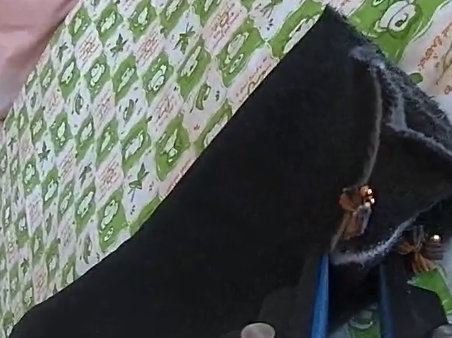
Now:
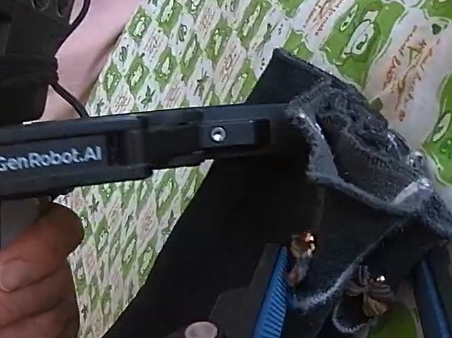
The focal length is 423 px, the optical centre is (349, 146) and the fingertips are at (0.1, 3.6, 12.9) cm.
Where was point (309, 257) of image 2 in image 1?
[367, 210]
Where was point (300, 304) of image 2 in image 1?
[354, 258]
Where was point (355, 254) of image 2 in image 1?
[414, 212]
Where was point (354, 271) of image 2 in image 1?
[408, 230]
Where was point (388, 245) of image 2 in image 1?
[444, 206]
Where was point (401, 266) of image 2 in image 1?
out of view
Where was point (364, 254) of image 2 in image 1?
[420, 213]
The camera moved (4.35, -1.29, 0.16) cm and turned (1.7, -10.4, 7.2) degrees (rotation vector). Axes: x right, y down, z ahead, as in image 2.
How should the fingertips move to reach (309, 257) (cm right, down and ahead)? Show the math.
Same point in image 1: (367, 210)
Lens distortion: small
With the camera's turn undone = (367, 210) rotated by (-1.7, 10.4, -7.2) degrees = (455, 217)
Shift in x = 455 - 309 = 146 px
Pixels from centre = 455 - 349 = 106 px
Depth = (focal length * move right - pixels from centre * move ahead) / shift = (423 * 4.35 - 106 * 0.16) / 146 = (1840.05 - 16.96) / 146 = 1823.09 / 146 = 12.5 cm
Right of the camera = (x - centre x) * depth / focal length = (309 - 349) * 12.5 / 423 = -1.2 cm
Down from the camera = (y - centre y) * depth / focal length = (257 - 146) * 12.5 / 423 = 3.3 cm
From the fingertips = (right, down, depth) - fingertips = (-1.2, 3.3, 12.5) - (0.1, 3.6, 12.9) = (-1.3, -0.3, -0.4) cm
Between the fingers? yes
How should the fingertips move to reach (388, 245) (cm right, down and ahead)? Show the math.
Same point in image 1: (444, 206)
Lens distortion: small
With the camera's turn undone = (444, 206) rotated by (-1.7, 10.4, -7.2) degrees = (538, 205)
Shift in x = 538 - 388 = 150 px
Pixels from centre = 538 - 349 = 189 px
Depth = (focal length * move right - pixels from centre * move ahead) / shift = (423 * 4.35 - 189 * 0.16) / 150 = (1840.05 - 30.24) / 150 = 1809.81 / 150 = 12.1 cm
Right of the camera = (x - centre x) * depth / focal length = (388 - 349) * 12.1 / 423 = 1.1 cm
Down from the camera = (y - centre y) * depth / focal length = (245 - 146) * 12.1 / 423 = 2.8 cm
From the fingertips = (right, down, depth) - fingertips = (1.1, 2.8, 12.1) - (0.1, 3.6, 12.9) = (1.0, -0.8, -0.8) cm
Between the fingers? yes
